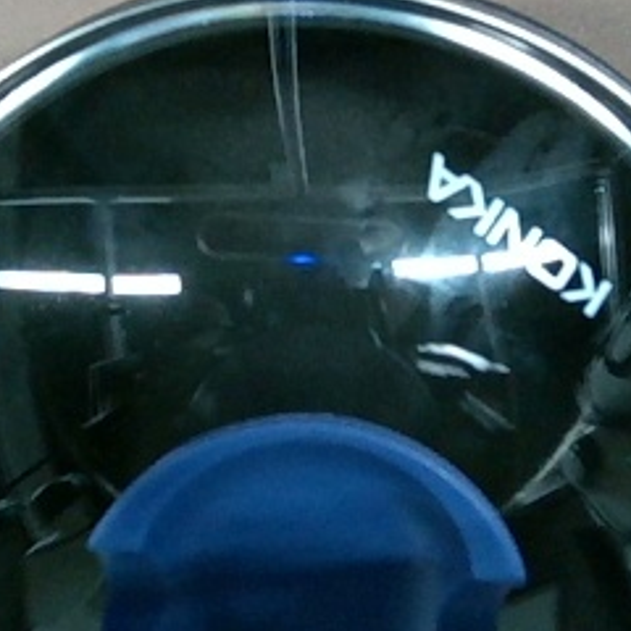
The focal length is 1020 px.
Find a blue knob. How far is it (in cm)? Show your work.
Position in the image: (308, 574)
Edges: (106, 613), (495, 627)
Size in the image = √((495 − 106)² + (627 − 613)²) = 389 px
True size ≈ 5.2 cm
Distance from the camera = focal length × true size / size in the image = 1020 × 5.2 / 389 = 13.6 cm
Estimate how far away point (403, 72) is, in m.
0.168
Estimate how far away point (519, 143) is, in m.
0.169
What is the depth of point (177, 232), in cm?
17.8
